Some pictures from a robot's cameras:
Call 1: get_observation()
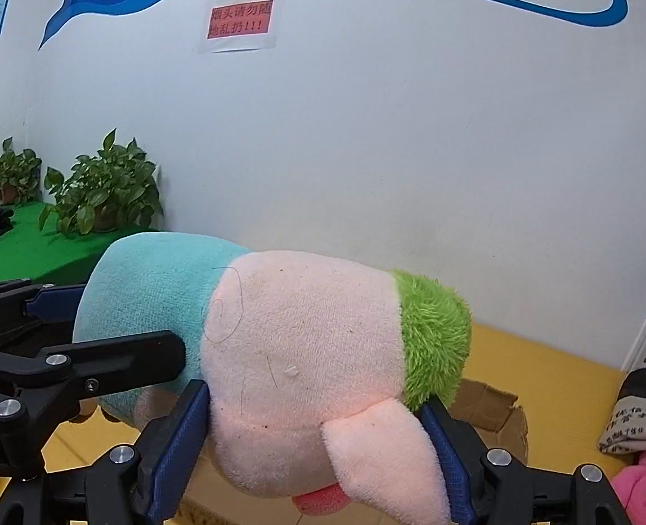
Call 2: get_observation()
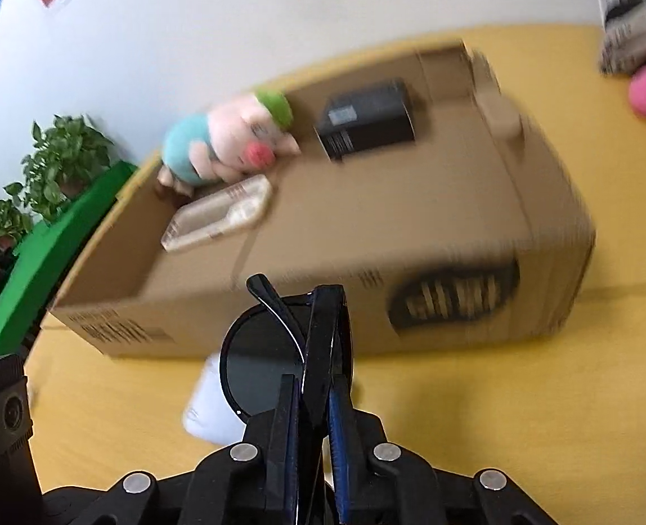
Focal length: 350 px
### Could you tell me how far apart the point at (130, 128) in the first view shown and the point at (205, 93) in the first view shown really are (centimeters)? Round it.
40

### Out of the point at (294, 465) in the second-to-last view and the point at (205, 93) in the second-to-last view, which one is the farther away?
point at (205, 93) in the second-to-last view

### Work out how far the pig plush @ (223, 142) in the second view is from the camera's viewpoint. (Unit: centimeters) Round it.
39

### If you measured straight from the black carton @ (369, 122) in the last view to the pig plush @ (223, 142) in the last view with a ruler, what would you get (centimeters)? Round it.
18

